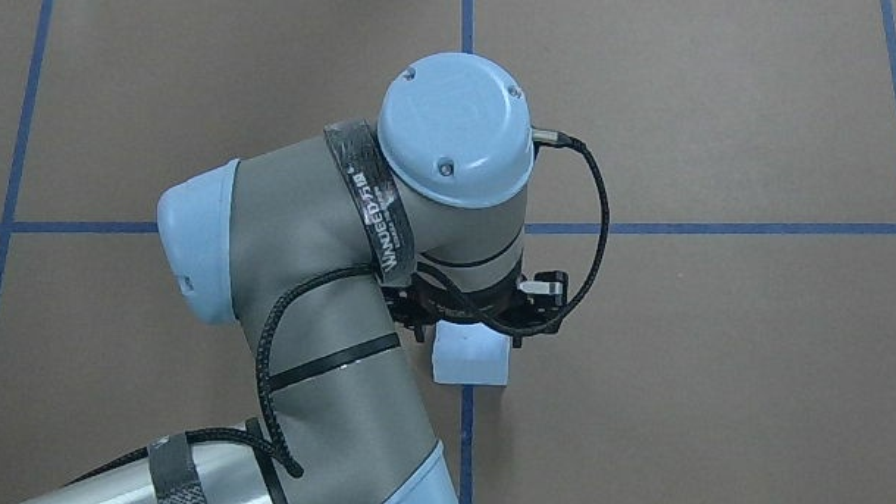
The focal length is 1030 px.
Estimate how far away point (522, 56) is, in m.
0.967
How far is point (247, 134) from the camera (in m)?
0.934
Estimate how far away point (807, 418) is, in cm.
84.2
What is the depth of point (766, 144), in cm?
93.2
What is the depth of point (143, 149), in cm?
92.7
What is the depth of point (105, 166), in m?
0.919
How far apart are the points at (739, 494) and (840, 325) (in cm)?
17.5
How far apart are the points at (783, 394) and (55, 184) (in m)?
0.656
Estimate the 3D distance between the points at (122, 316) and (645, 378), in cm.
44.2
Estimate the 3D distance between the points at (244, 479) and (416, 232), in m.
0.151
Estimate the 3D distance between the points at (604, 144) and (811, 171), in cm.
18.8
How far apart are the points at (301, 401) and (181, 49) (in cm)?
57.9
